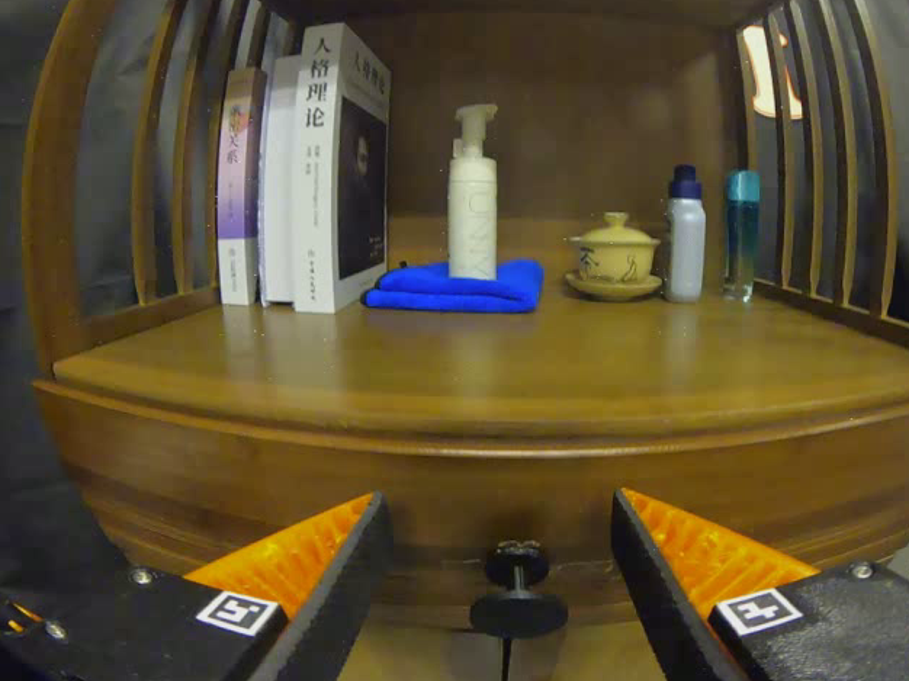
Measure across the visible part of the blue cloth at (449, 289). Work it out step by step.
Physical size ≈ 14.2 cm
Opposite edges: (366, 293), (541, 285)
Apparent size = √((541 − 366)² + (293 − 285)²) = 175 px
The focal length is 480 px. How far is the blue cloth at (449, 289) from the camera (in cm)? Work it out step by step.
Distance = focal length × physical size ÷ apparent size = 480 × 14.2 ÷ 175 = 38.9 cm
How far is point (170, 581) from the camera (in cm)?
6.5
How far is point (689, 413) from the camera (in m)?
0.181
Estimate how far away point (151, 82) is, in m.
0.237
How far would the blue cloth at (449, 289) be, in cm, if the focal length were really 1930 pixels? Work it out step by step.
Distance = focal length × physical size ÷ apparent size = 1930 × 14.2 ÷ 175 = 156.6 cm
